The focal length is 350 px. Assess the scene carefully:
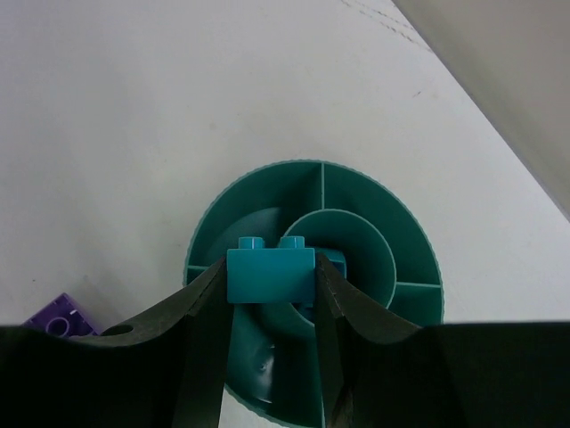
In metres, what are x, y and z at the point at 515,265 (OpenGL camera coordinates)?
(0.223, -0.048, -0.340)

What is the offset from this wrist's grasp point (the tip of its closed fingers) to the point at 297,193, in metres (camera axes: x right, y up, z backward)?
(0.013, 0.035, -0.095)

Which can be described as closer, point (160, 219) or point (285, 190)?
point (285, 190)

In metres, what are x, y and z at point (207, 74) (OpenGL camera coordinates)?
(-0.078, 0.139, -0.343)

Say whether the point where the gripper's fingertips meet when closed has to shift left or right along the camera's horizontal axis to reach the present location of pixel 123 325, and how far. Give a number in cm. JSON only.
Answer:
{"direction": "left", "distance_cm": 3.2}

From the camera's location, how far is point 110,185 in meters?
0.282

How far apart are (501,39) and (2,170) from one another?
1.660ft

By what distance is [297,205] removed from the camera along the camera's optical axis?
0.821 ft

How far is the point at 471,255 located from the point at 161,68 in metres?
0.346

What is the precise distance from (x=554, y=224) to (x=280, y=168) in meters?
0.330

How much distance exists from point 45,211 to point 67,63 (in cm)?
14.4

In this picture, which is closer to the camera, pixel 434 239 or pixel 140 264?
pixel 140 264

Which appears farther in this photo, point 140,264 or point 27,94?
point 27,94

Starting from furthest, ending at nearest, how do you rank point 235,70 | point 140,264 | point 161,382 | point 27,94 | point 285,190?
1. point 235,70
2. point 27,94
3. point 140,264
4. point 285,190
5. point 161,382

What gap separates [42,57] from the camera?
1.021 ft

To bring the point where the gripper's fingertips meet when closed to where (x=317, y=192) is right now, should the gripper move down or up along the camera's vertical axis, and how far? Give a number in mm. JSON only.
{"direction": "up", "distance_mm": 34}

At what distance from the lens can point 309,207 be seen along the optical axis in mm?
229

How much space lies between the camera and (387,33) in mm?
425

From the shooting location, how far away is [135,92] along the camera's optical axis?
319 millimetres

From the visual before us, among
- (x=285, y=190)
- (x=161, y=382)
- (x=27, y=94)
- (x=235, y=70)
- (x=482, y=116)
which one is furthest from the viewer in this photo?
(x=482, y=116)

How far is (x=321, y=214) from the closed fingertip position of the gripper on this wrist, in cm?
4.6

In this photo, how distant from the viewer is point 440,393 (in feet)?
0.108

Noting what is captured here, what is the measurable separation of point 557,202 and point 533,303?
0.438 ft

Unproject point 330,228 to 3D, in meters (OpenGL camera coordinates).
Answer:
(0.024, -0.007, -0.196)

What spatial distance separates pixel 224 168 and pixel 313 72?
15.2cm

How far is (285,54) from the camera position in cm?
37.5

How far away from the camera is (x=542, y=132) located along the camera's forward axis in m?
0.398
